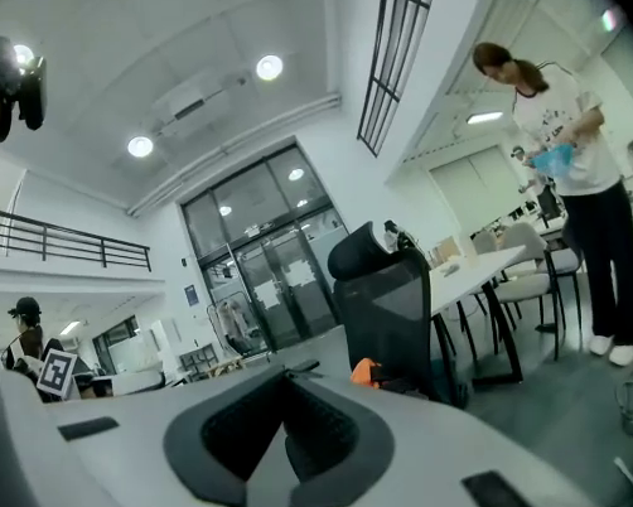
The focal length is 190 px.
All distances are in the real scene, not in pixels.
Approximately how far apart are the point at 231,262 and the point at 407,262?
4.20 m

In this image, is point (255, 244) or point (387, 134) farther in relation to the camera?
point (255, 244)

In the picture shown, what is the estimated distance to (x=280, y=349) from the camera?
12.363 feet

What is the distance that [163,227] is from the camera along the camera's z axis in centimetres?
396.4

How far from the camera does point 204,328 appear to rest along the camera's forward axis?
140.07 inches

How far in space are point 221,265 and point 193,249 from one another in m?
0.92

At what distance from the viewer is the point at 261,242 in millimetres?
4160

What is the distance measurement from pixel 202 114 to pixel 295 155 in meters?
2.39

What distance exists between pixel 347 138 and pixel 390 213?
81.11 inches

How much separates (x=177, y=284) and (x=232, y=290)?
4.659ft

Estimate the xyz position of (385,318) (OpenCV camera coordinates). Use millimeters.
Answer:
(255, 231, 662)

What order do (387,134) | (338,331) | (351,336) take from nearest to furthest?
(351,336) < (387,134) < (338,331)

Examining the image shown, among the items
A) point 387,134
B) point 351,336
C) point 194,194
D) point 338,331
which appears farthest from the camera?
point 194,194

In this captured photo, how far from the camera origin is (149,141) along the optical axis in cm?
264.0

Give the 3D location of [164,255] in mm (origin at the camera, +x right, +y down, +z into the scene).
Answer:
(-3788, -20, 3841)

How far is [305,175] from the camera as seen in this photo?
4489 millimetres

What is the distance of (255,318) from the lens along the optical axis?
3.84 metres

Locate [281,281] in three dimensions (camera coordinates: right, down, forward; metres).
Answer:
(-0.747, 0.616, 4.028)

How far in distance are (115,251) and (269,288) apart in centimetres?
366.0

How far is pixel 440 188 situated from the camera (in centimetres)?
407.0

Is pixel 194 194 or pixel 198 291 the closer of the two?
pixel 198 291

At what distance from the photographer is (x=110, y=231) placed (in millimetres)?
2796

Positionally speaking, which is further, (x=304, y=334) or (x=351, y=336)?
(x=304, y=334)
